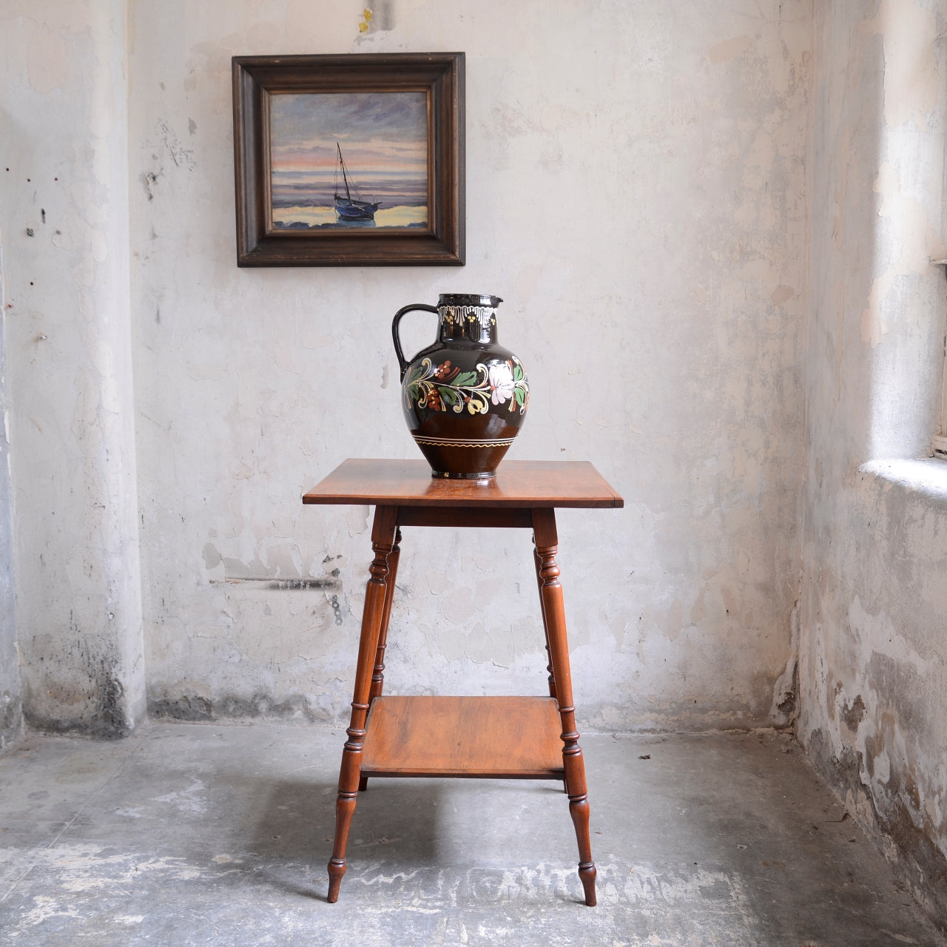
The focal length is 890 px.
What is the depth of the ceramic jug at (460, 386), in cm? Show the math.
Opposite edges: (460, 293), (460, 478)
Actual size ≈ 37.3 cm
Size in pixels = 478 − 293 = 185 px
Distance from the camera = focal length × actual size / size in pixels = 890 × 37.3 / 185 = 179.4 cm
